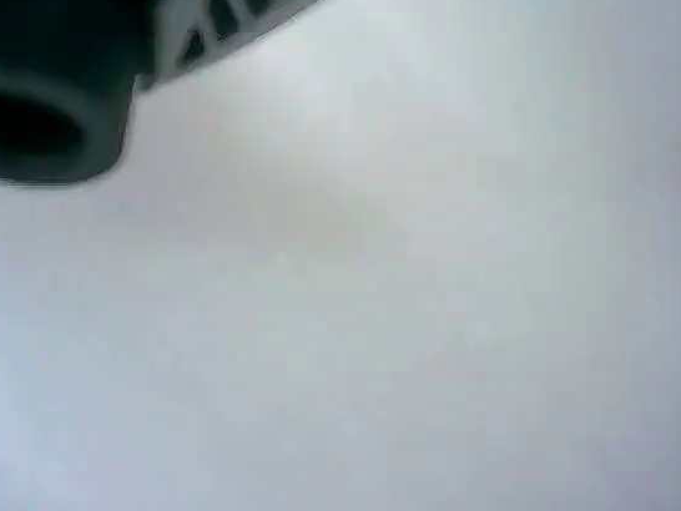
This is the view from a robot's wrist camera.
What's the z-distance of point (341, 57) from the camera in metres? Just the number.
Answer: 0.131
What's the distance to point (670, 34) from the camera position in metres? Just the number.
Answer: 0.128
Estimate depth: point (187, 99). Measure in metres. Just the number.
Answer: 0.136
